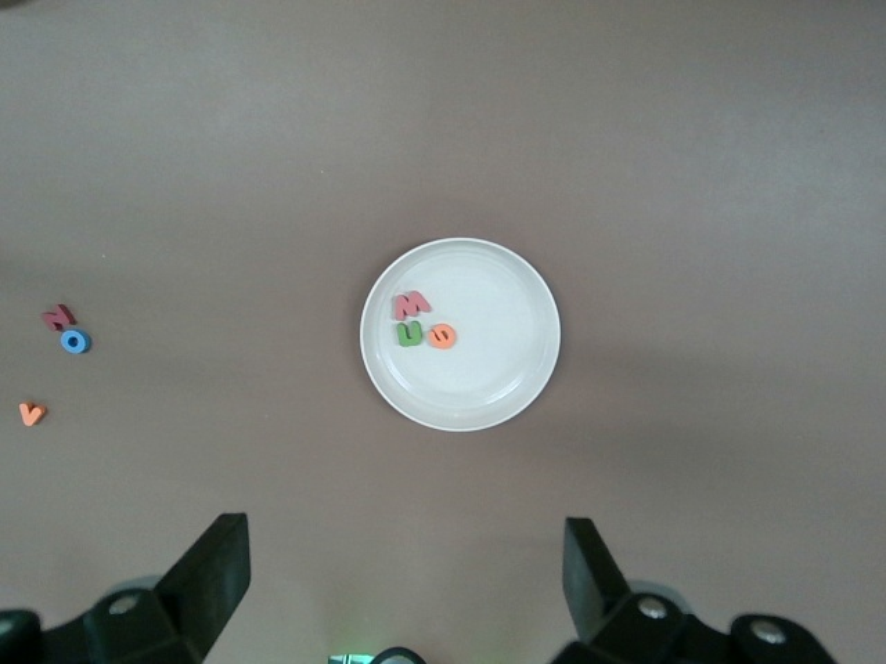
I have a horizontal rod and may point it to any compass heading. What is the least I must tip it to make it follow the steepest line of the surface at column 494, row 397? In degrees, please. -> Around 23°.
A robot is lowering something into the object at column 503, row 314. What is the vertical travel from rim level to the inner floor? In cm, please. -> Around 1.9cm.
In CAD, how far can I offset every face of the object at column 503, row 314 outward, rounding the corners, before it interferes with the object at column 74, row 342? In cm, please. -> Around 28.8cm.
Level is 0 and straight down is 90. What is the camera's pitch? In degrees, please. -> Around 77°.
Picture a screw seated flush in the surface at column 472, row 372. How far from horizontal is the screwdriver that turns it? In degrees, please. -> Around 89°.
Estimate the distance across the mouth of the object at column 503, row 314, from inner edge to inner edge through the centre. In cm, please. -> Around 18.7cm.
